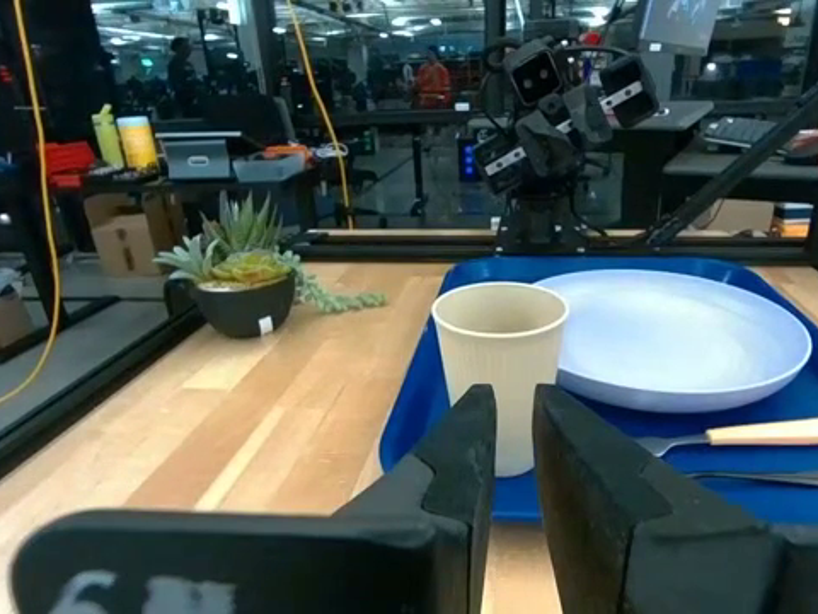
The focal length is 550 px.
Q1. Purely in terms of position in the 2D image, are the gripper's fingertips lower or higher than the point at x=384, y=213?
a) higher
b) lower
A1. b

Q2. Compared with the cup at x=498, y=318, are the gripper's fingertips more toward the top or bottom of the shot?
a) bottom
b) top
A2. a

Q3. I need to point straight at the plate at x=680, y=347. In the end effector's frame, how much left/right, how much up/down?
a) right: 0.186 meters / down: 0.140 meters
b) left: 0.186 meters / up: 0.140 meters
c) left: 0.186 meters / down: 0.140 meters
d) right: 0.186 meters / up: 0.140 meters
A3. a

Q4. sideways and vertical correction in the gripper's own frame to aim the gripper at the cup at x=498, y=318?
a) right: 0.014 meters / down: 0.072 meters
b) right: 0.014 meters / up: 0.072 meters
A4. a

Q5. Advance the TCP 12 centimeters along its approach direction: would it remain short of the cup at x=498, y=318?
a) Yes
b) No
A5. a

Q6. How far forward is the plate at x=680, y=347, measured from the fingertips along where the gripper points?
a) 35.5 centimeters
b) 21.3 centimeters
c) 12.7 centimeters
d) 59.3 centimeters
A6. a

